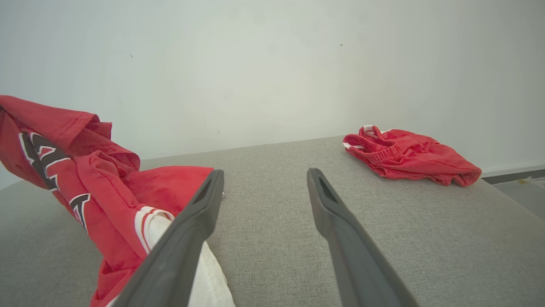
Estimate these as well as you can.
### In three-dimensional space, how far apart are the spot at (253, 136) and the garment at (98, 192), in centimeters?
Roughly 49.1 cm.

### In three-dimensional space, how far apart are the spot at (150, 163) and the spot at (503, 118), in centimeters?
Roughly 107.8 cm.

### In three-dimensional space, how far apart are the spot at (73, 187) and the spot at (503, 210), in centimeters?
Roughly 51.2 cm.

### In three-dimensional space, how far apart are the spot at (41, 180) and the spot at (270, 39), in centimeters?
Roughly 54.7 cm.

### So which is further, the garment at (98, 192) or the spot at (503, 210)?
The more distant is the spot at (503, 210).

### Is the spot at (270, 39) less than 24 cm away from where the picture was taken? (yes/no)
no

